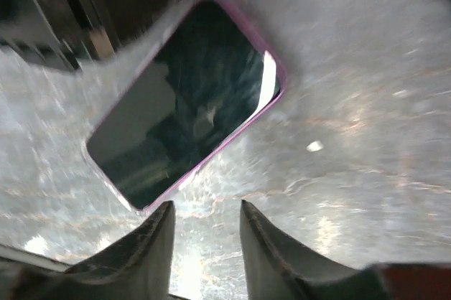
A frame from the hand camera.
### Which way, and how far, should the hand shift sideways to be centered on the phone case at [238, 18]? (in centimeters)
right by 1.9

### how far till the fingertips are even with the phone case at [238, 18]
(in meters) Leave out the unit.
0.108

